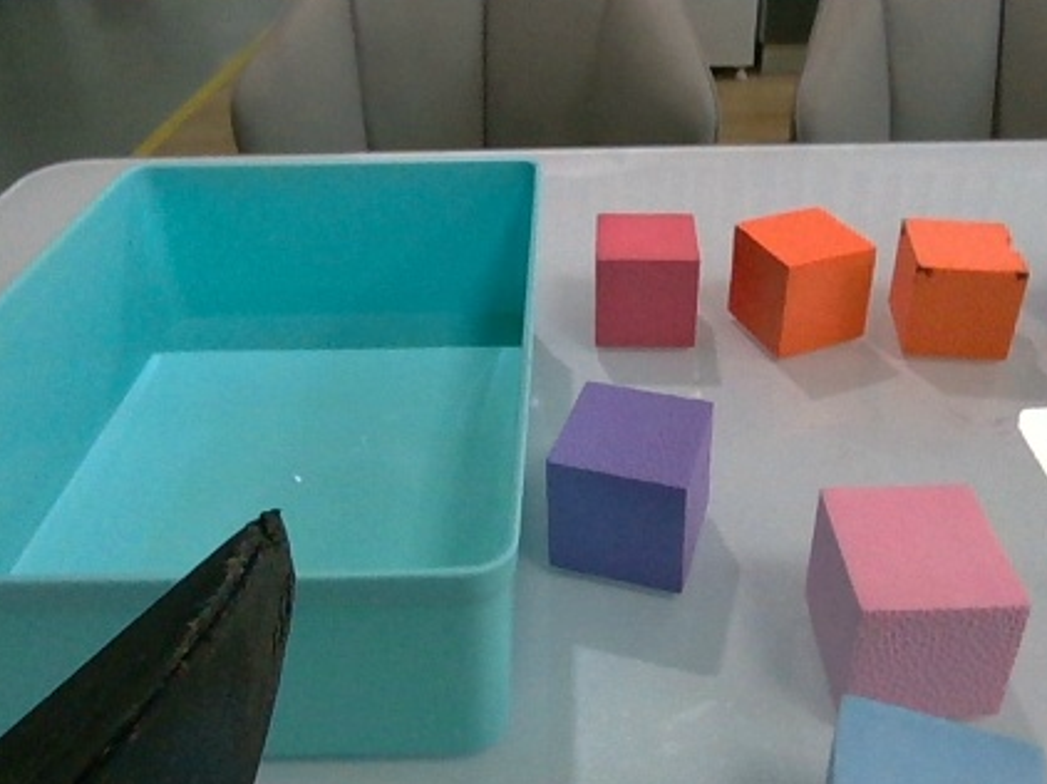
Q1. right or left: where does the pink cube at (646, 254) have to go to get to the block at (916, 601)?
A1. right

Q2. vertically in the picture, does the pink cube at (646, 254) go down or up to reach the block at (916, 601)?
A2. down

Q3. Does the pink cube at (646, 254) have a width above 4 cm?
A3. Yes

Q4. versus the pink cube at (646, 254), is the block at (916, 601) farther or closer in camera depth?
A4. closer

